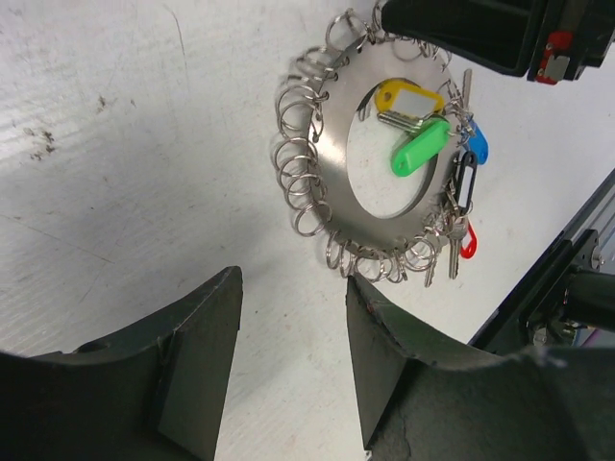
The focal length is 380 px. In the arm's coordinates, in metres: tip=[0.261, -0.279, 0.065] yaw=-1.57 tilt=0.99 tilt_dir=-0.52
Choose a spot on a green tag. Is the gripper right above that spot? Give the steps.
Green tag: pixel (417, 153)
Going straight down, the gripper lands at: (237, 262)
Error right in the picture: about 0.122 m
Error up in the picture: about 0.063 m
Picture right, in the arm's axes = (cos(yaw), sin(yaw)) = (cos(-1.57), sin(-1.57)) = (0.001, -1.000)
Picture up, in the arm's axes = (-sin(yaw), cos(yaw)) = (1.000, 0.001)
Move = error right * picture right + error up * picture up = 0.122 * (0.001, -1.000) + 0.063 * (1.000, 0.001) = (0.063, -0.122) m
Target = tip + move = (0.261, -0.279) + (0.063, -0.122) = (0.324, -0.401) m
Length of the move = sqrt(0.063^2 + (-0.122)^2) = 0.137 m
Lined up (within 0.02 m)? 0.137 >= 0.02, so no
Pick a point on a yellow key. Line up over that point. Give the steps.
Yellow key: pixel (400, 96)
Going straight down, the gripper lands at: (237, 262)
Error right in the picture: about 0.113 m
Error up in the picture: about 0.099 m
Picture right, in the arm's axes = (cos(yaw), sin(yaw)) = (cos(-1.57), sin(-1.57)) = (0.001, -1.000)
Picture up, in the arm's axes = (-sin(yaw), cos(yaw)) = (1.000, 0.001)
Move = error right * picture right + error up * picture up = 0.113 * (0.001, -1.000) + 0.099 * (1.000, 0.001) = (0.099, -0.113) m
Target = tip + move = (0.261, -0.279) + (0.099, -0.113) = (0.360, -0.392) m
Length of the move = sqrt(0.099^2 + (-0.113)^2) = 0.150 m
Lined up before moving (within 0.02 m)? 0.150 >= 0.02, so no
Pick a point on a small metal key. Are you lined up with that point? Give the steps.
Small metal key: pixel (457, 232)
Going straight down, the gripper lands at: (237, 262)
Error right in the picture: about 0.186 m
Error up in the picture: about 0.008 m
Picture right, in the arm's axes = (cos(yaw), sin(yaw)) = (cos(-1.57), sin(-1.57)) = (0.001, -1.000)
Picture up, in the arm's axes = (-sin(yaw), cos(yaw)) = (1.000, 0.001)
Move = error right * picture right + error up * picture up = 0.186 * (0.001, -1.000) + 0.008 * (1.000, 0.001) = (0.008, -0.186) m
Target = tip + move = (0.261, -0.279) + (0.008, -0.186) = (0.269, -0.465) m
Length of the move = sqrt(0.008^2 + (-0.186)^2) = 0.186 m
Lined up (within 0.02 m)? 0.186 >= 0.02, so no
